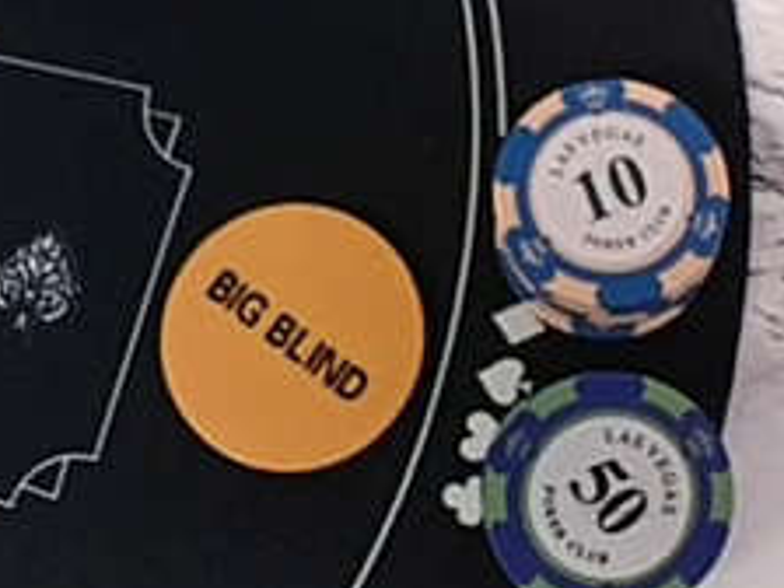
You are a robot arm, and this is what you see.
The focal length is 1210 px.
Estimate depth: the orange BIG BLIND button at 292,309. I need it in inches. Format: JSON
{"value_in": 8.6}

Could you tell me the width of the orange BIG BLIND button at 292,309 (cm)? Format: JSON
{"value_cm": 4.8}

